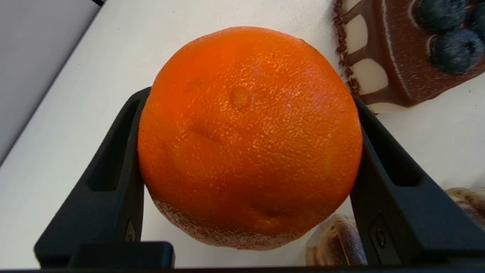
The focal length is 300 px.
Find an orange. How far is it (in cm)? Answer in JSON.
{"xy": [248, 139], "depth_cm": 7.1}
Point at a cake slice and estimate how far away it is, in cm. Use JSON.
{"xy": [420, 27], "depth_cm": 11.5}
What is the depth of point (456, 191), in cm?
14.5
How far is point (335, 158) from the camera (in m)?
0.076
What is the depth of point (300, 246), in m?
0.164
